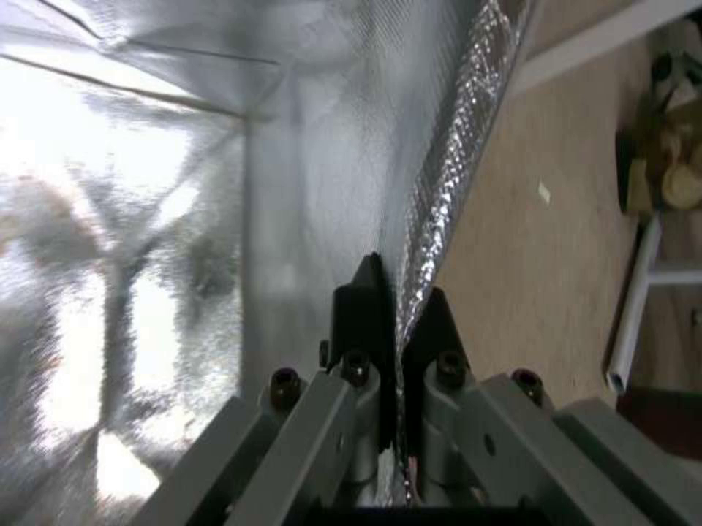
Input: does pixel <649, 55> sit further than 50 centimetres away from the lens
A) Yes
B) No
Output: A) Yes
Input: does pixel <648, 283> sit further than 50 centimetres away from the lens
A) No
B) Yes
Output: B) Yes
Input: does pixel <656, 268> sit further than 160 centimetres away from the lens
A) Yes
B) No
Output: B) No
Input: does pixel <635, 124> sit further than 44 centimetres away from the lens
A) No
B) Yes
Output: B) Yes
Input: does pixel <599, 170> sit further than 65 centimetres away from the lens
A) No
B) Yes
Output: B) Yes
Input: does pixel <619, 399> sit further than 55 centimetres away from the lens
A) No
B) Yes
Output: B) Yes
